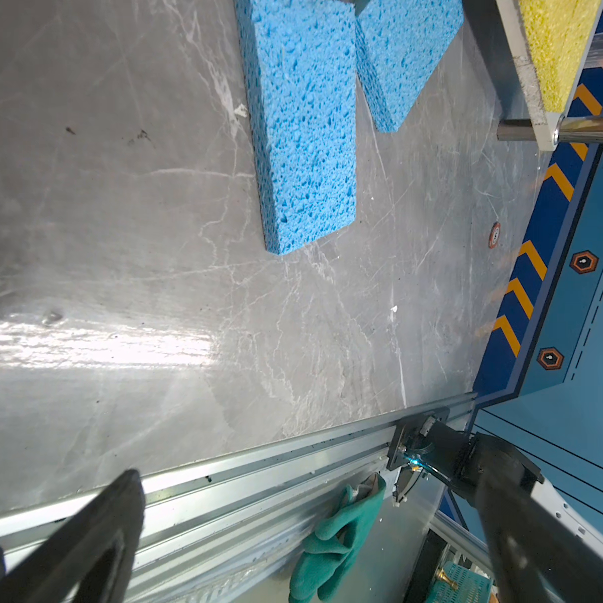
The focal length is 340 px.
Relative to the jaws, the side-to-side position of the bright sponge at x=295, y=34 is 0.2 inches left.
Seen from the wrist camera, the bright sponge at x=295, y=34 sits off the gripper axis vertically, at 4.8 inches up.
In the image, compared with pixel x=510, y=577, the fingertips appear higher.
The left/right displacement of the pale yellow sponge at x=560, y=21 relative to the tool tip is 7.6 inches right.
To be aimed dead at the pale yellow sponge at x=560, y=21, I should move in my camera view up.
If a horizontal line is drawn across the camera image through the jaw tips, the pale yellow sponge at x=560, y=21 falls above it.
